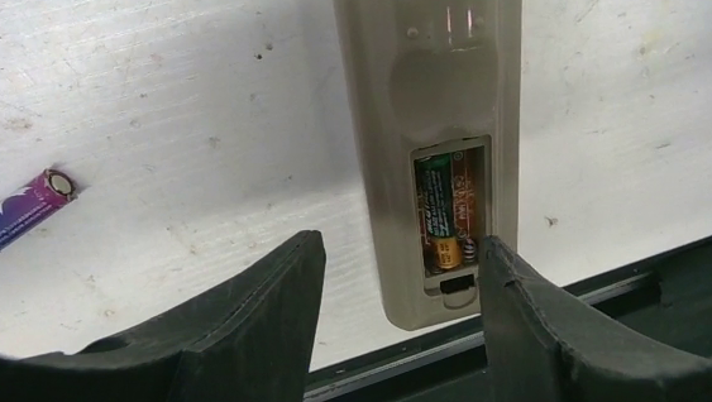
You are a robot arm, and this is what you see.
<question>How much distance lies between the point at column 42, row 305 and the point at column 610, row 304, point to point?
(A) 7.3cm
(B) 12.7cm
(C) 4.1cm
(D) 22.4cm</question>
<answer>D</answer>
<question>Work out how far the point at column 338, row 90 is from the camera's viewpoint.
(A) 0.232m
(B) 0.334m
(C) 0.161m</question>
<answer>C</answer>
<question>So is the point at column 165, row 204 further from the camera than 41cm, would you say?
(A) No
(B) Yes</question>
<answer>A</answer>
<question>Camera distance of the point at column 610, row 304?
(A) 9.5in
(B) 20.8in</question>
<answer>A</answer>
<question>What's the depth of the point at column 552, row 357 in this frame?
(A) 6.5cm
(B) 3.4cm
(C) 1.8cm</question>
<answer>A</answer>
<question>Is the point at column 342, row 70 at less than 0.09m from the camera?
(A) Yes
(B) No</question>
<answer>B</answer>
